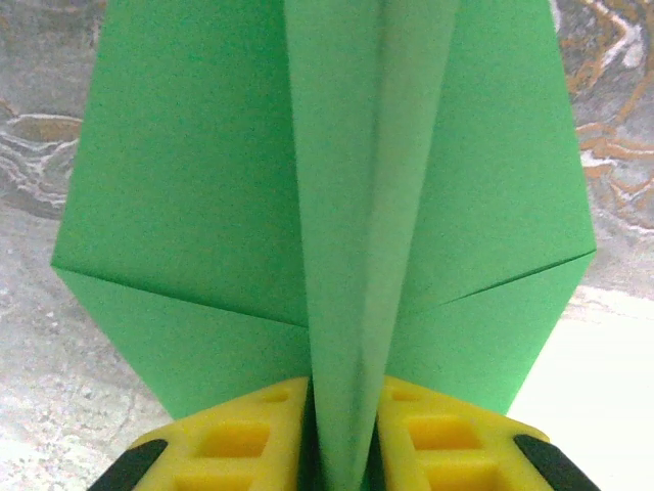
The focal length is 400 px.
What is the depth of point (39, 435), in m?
0.095
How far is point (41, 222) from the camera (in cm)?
8.5
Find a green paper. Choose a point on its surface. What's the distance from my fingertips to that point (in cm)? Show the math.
Where the fingertips would meet: pixel (337, 397), depth: about 9.3 cm
Green paper: pixel (189, 248), depth: about 8.3 cm
Ahead = object depth - fingertip depth = 8.3 - 9.3 = -1.0 cm
Right of the fingertips: about -3.1 cm
Down from the fingertips: about -3.5 cm
Distance = sqrt(ahead^2 + right^2 + down^2) = sqrt((-1.0)^2 + (-3.1)^2 + (-3.5)^2) = 4.8 cm
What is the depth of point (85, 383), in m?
0.092
